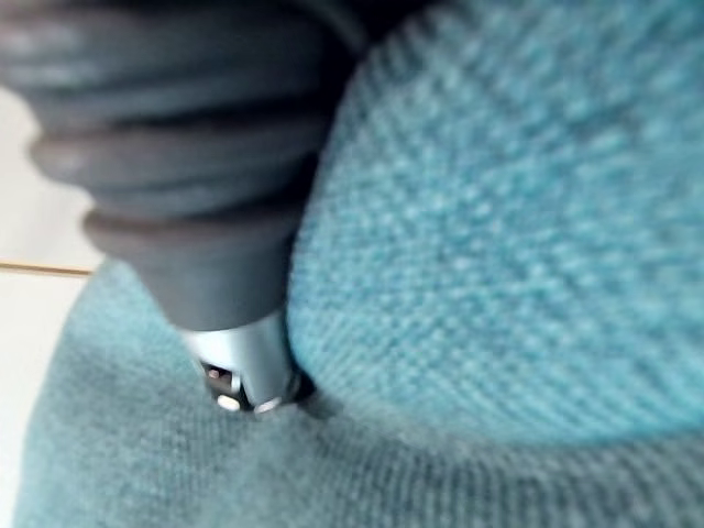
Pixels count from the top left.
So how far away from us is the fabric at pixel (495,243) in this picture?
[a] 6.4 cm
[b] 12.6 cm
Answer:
a
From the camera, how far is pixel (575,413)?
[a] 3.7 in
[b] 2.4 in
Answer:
b
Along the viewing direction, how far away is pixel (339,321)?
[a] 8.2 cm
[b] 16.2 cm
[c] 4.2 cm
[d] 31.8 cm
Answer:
a
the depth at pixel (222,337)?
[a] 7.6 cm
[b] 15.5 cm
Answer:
a
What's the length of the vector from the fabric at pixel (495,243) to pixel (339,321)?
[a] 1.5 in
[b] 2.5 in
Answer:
a
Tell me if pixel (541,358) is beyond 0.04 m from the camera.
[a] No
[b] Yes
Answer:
b
